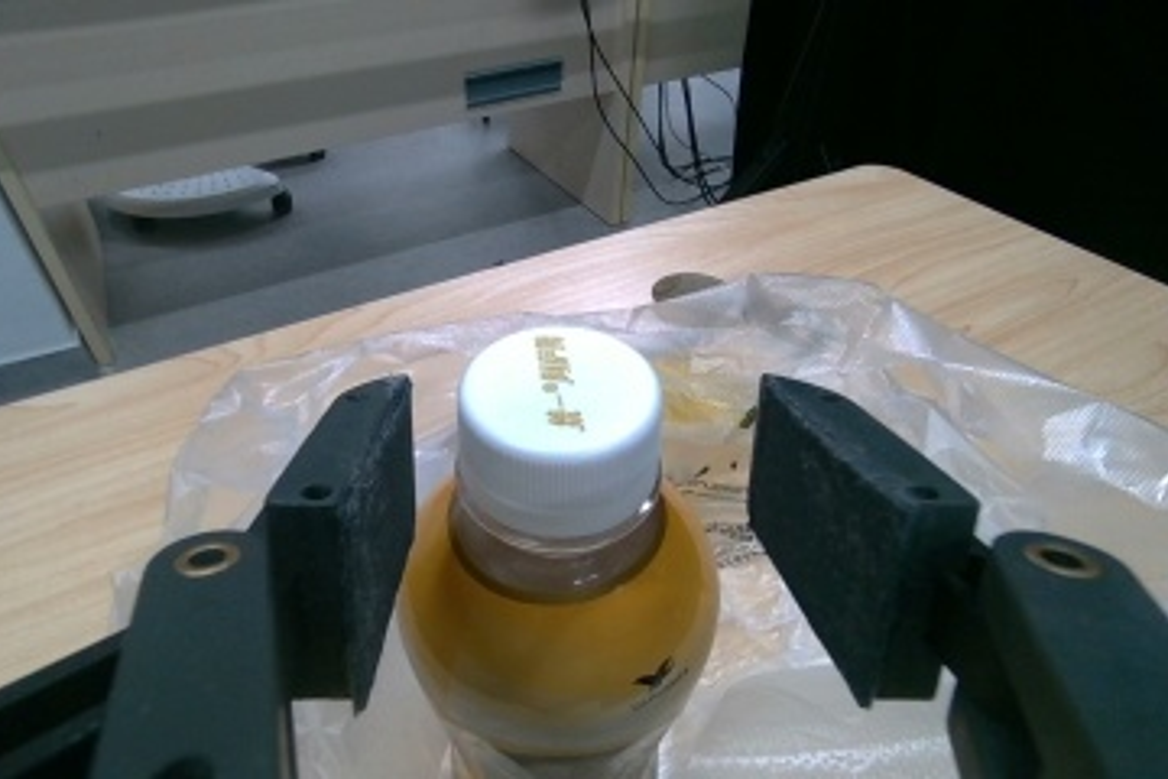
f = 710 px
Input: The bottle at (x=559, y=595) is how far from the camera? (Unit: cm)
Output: 10.7 centimetres
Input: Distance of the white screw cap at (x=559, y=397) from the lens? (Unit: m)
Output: 0.100 metres
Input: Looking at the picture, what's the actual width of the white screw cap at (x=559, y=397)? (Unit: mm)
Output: 28 millimetres
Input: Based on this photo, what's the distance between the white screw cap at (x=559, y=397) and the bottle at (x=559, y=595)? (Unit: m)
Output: 0.031 metres
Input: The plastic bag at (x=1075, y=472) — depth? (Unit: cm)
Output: 22.2 centimetres
